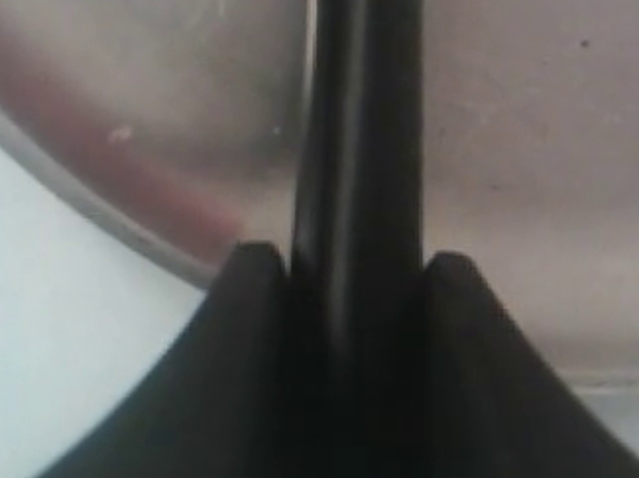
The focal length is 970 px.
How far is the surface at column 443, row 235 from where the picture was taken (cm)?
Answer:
approx. 16.7 cm
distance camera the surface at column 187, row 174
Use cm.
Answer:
approx. 16.4 cm
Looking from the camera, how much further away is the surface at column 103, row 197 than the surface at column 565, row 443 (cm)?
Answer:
approx. 7.9 cm
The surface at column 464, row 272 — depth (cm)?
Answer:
approx. 11.6 cm
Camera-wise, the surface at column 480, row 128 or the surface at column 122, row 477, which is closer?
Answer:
the surface at column 122, row 477
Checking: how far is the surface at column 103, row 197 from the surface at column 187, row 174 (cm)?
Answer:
approx. 1.4 cm
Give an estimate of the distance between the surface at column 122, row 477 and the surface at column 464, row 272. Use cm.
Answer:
approx. 5.2 cm
